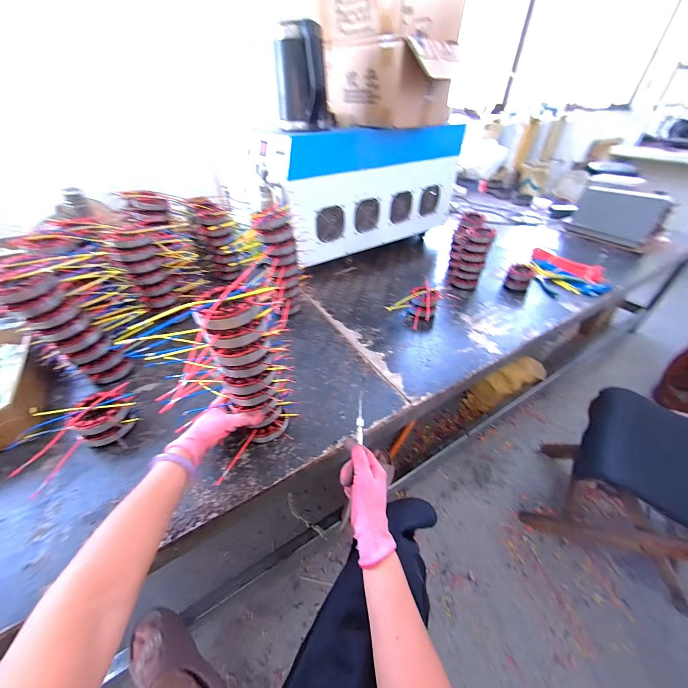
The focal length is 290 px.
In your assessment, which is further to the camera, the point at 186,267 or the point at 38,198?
the point at 38,198

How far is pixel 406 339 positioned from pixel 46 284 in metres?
0.765

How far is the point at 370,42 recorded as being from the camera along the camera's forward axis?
0.774 meters

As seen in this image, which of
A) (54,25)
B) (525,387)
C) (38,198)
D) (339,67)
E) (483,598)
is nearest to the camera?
(483,598)

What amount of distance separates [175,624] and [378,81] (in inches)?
55.31

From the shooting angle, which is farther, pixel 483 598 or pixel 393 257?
pixel 393 257

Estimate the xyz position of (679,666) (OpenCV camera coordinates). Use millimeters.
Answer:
(809, 776, 699)

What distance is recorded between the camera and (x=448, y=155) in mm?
1096

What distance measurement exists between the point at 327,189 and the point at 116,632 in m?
1.001

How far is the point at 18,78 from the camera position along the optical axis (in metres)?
1.303

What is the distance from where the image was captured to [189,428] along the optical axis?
1.509ft

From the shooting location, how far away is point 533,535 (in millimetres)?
887

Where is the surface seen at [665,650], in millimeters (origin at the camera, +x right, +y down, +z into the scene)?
(787, 752, 711)

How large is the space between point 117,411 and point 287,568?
0.662 m

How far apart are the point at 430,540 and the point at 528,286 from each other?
0.868 m

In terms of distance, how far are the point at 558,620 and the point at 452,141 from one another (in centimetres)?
150.3

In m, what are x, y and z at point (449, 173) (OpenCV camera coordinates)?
(0.422, -0.678, 1.155)

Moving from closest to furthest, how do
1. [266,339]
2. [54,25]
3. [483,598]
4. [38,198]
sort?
1. [266,339]
2. [483,598]
3. [54,25]
4. [38,198]

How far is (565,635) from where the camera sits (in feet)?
2.410

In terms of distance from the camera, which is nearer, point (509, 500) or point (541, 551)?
point (541, 551)

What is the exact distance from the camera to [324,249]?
39.40 inches

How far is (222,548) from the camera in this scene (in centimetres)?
88.1

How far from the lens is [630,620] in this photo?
0.746 m
